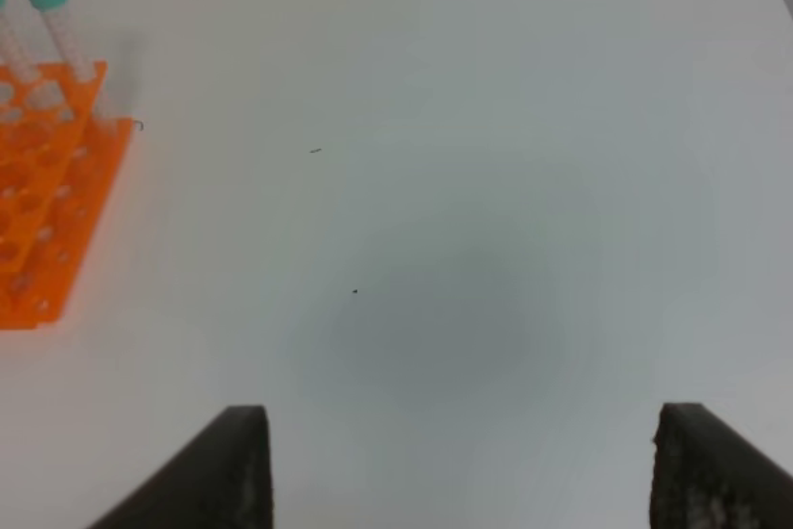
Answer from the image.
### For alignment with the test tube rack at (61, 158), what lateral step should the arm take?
Left 21.2 cm.

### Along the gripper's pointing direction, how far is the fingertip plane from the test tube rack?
35.4 cm.

